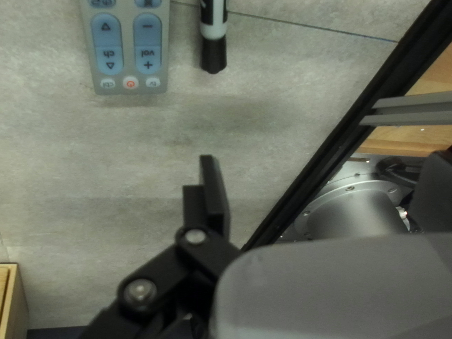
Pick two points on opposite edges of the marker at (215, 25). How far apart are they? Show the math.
Physical size ≈ 1.6 cm
Edge pixels: (199, 26), (226, 25)
Size in pixels = √((226 − 199)² + (26 − 25)²) = 27 px
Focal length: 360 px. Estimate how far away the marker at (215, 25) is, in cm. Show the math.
Depth = focal length × physical size / size in pixels = 360 × 1.6 / 27 = 21.3 cm
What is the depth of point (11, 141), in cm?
28.2
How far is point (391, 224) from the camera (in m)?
0.38
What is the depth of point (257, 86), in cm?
27.0
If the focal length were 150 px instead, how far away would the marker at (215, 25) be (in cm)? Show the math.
Depth = focal length × physical size / size in pixels = 150 × 1.6 / 27 = 8.9 cm
